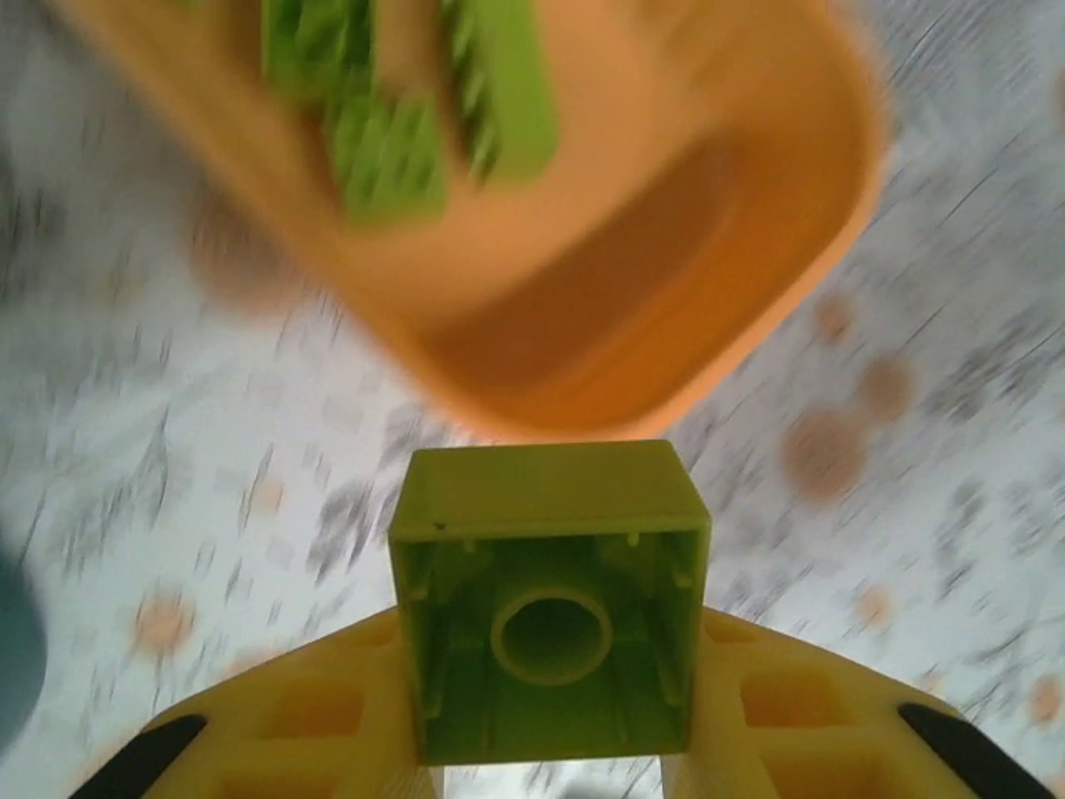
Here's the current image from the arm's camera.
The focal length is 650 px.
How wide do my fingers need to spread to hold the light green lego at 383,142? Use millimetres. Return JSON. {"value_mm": 33}
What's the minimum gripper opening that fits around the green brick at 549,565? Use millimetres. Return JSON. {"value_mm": 32}
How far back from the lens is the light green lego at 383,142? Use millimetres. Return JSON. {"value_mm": 193}
